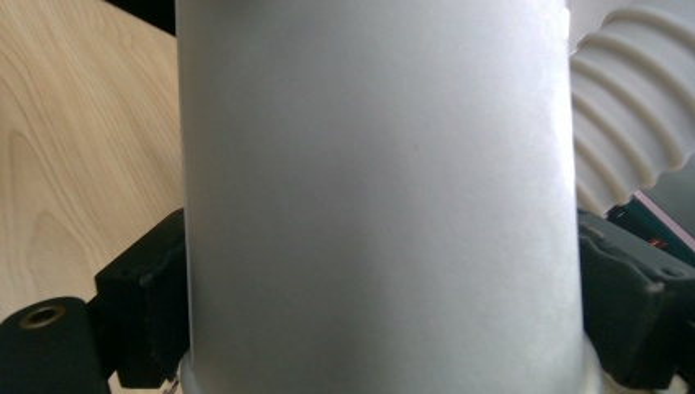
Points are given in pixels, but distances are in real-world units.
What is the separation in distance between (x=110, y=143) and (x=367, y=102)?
0.248 meters

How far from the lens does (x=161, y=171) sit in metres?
0.254

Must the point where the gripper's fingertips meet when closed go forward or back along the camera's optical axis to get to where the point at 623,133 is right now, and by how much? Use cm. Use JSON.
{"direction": "forward", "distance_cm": 5.7}

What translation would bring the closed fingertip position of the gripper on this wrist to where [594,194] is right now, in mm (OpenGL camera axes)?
(118, 8, -69)

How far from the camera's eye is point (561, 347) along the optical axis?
2.41 inches

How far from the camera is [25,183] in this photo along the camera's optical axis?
174 mm

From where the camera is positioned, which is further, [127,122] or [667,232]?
[667,232]

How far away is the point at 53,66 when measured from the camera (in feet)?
0.831

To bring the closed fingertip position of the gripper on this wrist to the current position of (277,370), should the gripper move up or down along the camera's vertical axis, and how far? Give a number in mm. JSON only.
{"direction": "down", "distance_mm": 22}

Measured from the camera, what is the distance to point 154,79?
347mm

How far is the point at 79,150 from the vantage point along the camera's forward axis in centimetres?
21.3

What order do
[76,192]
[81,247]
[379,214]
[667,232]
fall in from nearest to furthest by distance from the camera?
[379,214] → [81,247] → [76,192] → [667,232]

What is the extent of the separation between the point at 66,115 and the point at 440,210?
0.266m

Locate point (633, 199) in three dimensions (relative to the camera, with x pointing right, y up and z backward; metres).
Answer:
(1.267, -0.012, -1.560)

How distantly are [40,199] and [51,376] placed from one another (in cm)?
17.1

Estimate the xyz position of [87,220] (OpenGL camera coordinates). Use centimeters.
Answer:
(-13.3, -1.2, -18.2)

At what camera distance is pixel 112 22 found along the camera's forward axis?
0.373m

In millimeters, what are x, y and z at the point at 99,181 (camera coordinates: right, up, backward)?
(-145, 9, -207)

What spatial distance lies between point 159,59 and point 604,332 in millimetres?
446

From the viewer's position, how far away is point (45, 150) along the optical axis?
0.642ft

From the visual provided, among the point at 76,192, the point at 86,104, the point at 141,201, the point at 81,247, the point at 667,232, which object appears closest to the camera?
the point at 81,247

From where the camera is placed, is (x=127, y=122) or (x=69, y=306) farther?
(x=127, y=122)

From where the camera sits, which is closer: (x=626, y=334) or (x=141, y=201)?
(x=626, y=334)

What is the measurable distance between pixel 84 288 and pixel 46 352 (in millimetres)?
132

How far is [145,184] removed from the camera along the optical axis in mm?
231

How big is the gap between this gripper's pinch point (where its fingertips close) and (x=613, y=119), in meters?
0.141

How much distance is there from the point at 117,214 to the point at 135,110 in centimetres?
12.4
